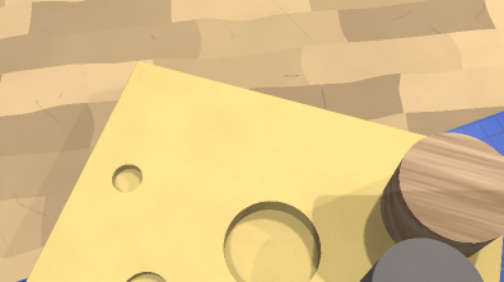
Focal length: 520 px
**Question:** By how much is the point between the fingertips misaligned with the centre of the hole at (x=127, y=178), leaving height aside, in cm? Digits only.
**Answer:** 10

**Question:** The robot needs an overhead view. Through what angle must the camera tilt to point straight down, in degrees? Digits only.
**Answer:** 27

